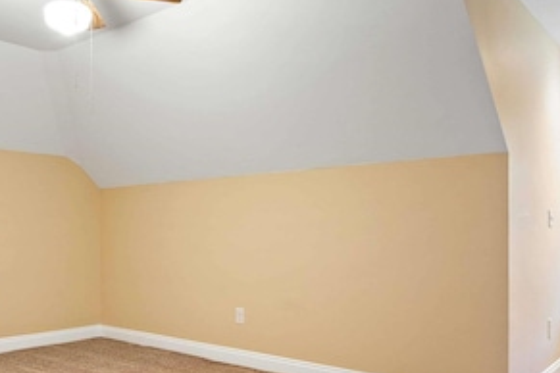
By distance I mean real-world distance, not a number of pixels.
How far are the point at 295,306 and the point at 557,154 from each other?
7.07 ft

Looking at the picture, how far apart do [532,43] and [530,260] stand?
137 cm

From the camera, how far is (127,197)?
212 inches

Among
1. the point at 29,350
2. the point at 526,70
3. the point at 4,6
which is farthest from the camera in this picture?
the point at 29,350

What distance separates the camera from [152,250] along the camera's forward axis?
16.9 feet

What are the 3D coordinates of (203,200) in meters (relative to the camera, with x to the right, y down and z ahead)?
(-0.69, 0.13, 4.82)

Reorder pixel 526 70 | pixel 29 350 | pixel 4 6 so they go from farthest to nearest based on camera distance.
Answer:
pixel 29 350 > pixel 526 70 > pixel 4 6

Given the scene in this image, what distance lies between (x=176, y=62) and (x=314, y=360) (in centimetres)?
235

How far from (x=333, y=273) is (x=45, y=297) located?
9.18ft

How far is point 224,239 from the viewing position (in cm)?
467

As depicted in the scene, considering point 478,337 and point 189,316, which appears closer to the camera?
point 478,337

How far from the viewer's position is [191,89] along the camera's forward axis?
160 inches

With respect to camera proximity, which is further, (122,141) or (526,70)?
(122,141)

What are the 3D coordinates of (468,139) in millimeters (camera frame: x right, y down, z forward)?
(1044, -256, 3582)

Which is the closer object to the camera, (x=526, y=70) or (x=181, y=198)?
(x=526, y=70)

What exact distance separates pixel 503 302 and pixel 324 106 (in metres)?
1.57

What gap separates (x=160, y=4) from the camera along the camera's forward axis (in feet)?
11.3

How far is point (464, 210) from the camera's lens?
3.64m

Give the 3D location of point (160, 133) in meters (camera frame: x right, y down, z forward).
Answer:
(-1.01, -0.44, 4.60)

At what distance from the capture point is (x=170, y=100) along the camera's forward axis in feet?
13.9

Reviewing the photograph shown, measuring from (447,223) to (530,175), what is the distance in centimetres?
64

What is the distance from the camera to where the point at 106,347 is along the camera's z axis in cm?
492

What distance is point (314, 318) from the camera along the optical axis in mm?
4140
